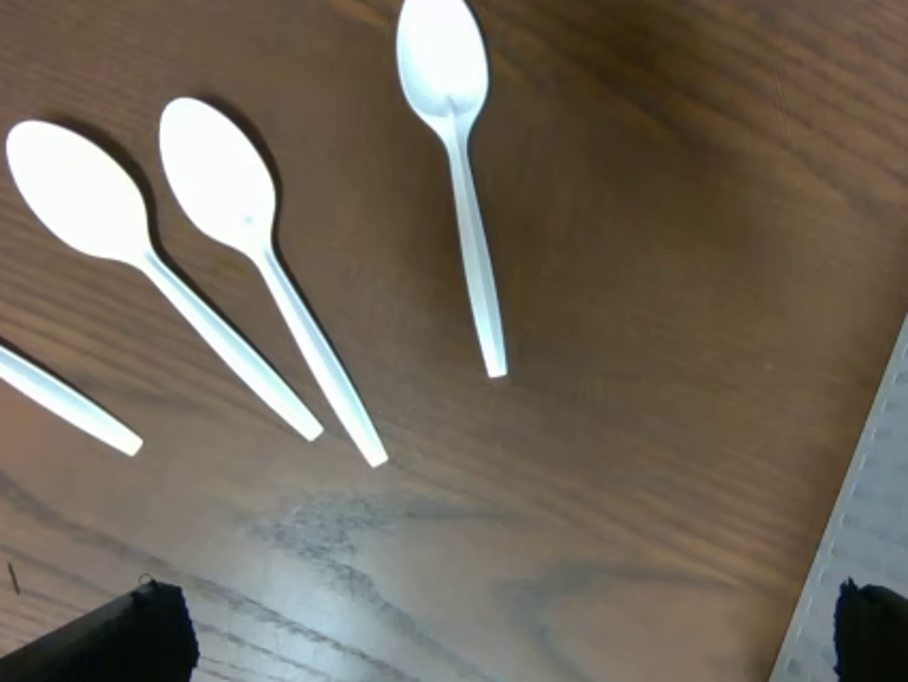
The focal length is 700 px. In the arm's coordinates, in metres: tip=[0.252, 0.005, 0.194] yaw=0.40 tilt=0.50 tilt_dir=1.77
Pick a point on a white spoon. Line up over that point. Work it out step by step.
White spoon: at (442, 54)
Where the gripper would land: (451, 473)
Gap right in the image ≈ -0.007 m
Gap up in the image ≈ 0.178 m
Image right, in the arm's axes = (cos(yaw), sin(yaw)) = (cos(0.40), sin(0.40)) = (0.921, 0.389)
Image up, in the arm's axes = (-sin(yaw), cos(yaw)) = (-0.389, 0.921)
Move = gap right × image right + gap up × image up = -0.007 × (0.921, 0.389) + 0.178 × (-0.389, 0.921) = (-0.076, 0.161) m
New position = tip + move = (0.252, 0.005) + (-0.076, 0.161) = (0.176, 0.166) m
Distance to move = √((-0.076)² + 0.161²) = 0.178 m
Lined up to begin with (within 0.02 m)? 0.178 ≥ 0.02, so no
